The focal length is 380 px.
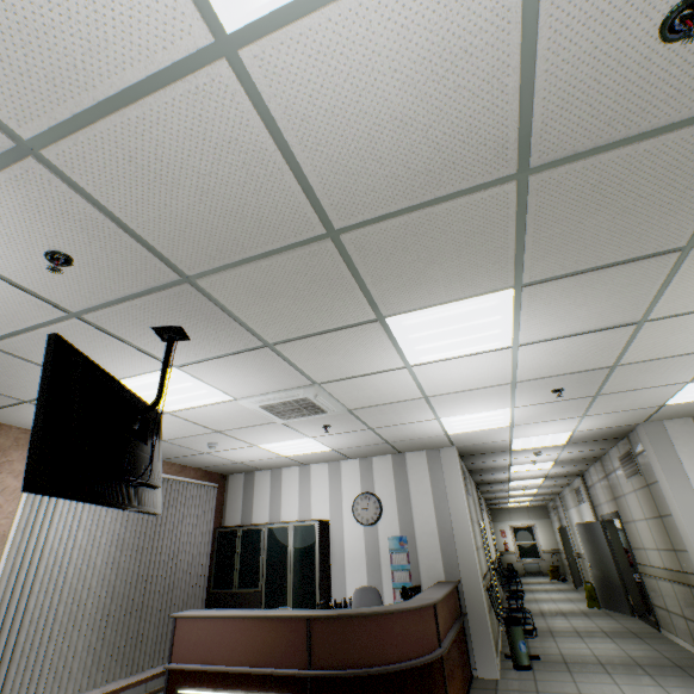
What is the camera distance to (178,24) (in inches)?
48.5

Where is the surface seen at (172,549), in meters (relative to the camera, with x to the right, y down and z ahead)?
(-3.03, 3.48, 6.64)

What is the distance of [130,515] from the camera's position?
6027mm

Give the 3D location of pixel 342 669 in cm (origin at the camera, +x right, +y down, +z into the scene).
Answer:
(-4, 291, 354)

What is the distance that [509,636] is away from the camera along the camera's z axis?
6.19m

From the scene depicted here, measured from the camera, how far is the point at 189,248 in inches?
85.4

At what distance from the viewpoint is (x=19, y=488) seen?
4.76 metres

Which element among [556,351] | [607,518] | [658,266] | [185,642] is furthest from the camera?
[607,518]

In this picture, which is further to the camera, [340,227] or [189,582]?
[189,582]

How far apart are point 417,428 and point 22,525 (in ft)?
17.3

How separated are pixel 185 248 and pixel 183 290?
1.41ft

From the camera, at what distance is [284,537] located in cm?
703

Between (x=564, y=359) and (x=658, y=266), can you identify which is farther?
(x=564, y=359)

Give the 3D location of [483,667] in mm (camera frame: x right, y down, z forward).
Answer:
(1993, 4679, 5772)

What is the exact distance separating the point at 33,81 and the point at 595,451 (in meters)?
9.98

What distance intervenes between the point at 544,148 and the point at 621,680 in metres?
7.11

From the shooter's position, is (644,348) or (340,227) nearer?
(340,227)

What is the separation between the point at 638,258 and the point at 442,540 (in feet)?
18.6

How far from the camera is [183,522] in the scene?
7.01 meters

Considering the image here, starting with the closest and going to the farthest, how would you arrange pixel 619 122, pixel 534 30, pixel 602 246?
pixel 534 30 → pixel 619 122 → pixel 602 246

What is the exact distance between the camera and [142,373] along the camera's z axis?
367cm

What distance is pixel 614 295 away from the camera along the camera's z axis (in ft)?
9.41

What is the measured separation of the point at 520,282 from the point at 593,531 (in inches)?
430
